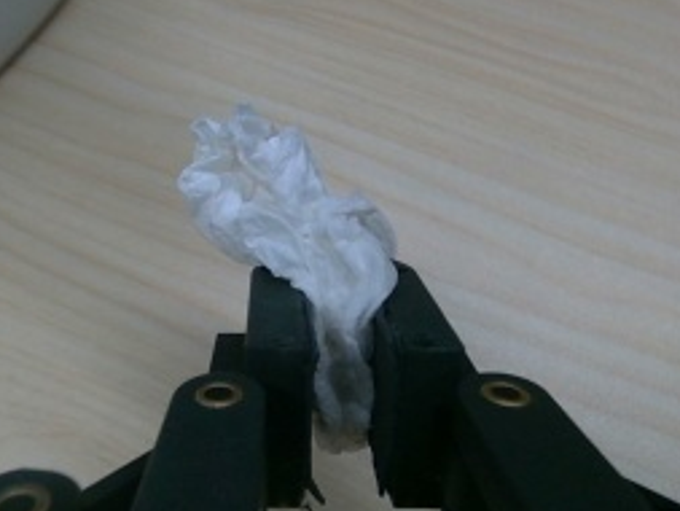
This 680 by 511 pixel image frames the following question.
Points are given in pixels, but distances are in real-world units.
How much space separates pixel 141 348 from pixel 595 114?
0.150 meters

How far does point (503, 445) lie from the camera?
65mm

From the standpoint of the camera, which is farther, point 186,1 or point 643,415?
point 186,1

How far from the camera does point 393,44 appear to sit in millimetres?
196

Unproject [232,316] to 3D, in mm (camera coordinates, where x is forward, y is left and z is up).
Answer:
(144, 27, -15)

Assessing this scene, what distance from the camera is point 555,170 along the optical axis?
17.4 centimetres

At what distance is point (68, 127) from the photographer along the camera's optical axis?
0.169 metres

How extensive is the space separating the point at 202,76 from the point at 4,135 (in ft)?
0.207

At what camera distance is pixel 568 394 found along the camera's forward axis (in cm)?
14.2

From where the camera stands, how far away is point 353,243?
9.5 centimetres

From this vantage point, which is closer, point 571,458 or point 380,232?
point 571,458

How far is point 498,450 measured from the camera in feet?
0.210

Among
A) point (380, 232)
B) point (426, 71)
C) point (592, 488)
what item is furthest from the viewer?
point (426, 71)

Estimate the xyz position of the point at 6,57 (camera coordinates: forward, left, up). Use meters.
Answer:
(0.175, 0.106, 0.063)

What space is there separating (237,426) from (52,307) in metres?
0.097

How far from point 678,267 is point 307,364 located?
0.125 meters

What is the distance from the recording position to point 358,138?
17.5 centimetres

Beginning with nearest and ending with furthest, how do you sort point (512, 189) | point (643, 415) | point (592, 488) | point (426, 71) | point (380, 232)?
point (592, 488) → point (380, 232) → point (643, 415) → point (512, 189) → point (426, 71)

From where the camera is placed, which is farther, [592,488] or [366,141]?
[366,141]

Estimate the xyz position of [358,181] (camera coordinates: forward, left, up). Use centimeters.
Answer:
(16.7, -0.5, 2.1)

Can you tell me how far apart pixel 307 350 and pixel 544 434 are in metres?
0.030

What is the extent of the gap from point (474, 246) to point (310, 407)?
92 millimetres

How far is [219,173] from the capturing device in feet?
0.364
